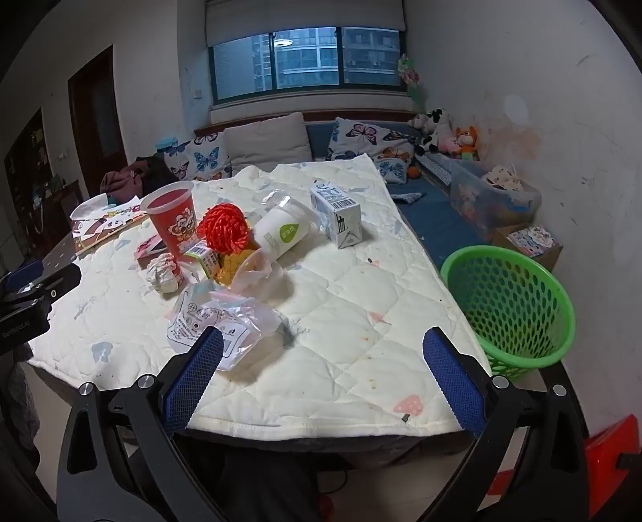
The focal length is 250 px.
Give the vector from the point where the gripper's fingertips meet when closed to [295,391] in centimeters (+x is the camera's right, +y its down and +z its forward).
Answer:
(-2.5, 7.8, 6.2)

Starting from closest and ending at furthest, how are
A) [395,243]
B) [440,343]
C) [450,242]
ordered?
[440,343]
[395,243]
[450,242]

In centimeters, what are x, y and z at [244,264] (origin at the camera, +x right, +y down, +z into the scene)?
(-8.3, 0.5, 25.4)

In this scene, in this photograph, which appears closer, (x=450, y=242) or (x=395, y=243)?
(x=395, y=243)

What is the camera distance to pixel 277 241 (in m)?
0.316

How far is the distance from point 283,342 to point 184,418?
17.6cm

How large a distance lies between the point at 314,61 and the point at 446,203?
200.7 centimetres

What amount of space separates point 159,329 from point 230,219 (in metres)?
0.165

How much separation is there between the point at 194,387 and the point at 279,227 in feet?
0.859

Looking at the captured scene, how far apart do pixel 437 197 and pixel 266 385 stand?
134.5 centimetres

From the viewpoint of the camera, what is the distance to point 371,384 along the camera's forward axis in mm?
194

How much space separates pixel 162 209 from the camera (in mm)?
283

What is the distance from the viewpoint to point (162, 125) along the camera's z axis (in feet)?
5.202

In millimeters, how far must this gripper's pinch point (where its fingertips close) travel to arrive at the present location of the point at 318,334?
120

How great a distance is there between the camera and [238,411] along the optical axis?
0.572ft

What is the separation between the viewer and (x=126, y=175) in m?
1.359

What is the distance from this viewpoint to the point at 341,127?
1.541 m

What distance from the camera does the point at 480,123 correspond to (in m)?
1.075

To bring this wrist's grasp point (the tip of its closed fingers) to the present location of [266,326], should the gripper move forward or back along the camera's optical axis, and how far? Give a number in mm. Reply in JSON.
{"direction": "forward", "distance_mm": 83}

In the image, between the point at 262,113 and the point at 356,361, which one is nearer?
the point at 356,361

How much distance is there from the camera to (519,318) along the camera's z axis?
39.1cm

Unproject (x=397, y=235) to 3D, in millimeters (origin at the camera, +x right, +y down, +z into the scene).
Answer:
(120, -38, 383)

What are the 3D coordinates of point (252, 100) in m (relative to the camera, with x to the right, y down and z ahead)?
(-0.710, -1.587, 2.032)

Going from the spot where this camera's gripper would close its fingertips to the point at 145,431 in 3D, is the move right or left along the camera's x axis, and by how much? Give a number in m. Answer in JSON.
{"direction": "left", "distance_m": 0.048}

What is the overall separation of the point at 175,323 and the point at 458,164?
1272 millimetres

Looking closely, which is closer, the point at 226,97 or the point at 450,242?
the point at 450,242

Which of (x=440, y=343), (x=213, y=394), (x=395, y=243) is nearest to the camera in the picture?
(x=440, y=343)
